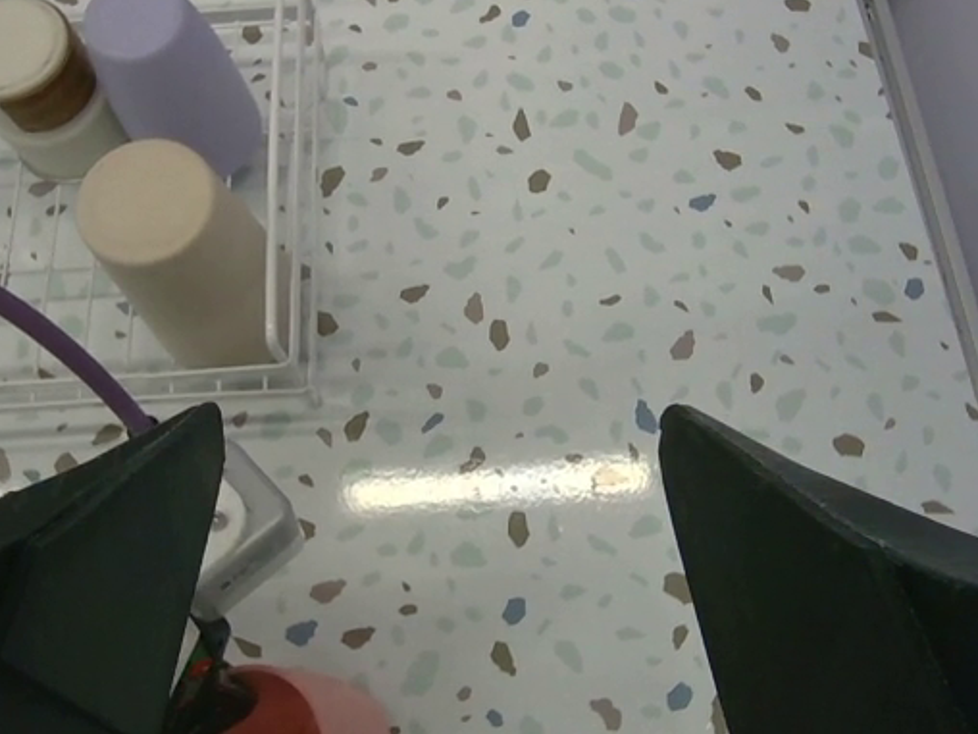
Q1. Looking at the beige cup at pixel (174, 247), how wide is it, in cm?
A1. Maybe 6.5 centimetres.

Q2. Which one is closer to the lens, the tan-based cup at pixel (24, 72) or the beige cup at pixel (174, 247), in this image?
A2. It looks like the beige cup is nearer.

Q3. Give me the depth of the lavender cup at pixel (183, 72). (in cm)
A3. Maybe 38.5 centimetres.

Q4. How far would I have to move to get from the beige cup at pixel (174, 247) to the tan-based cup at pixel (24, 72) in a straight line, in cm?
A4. approx 16.7 centimetres

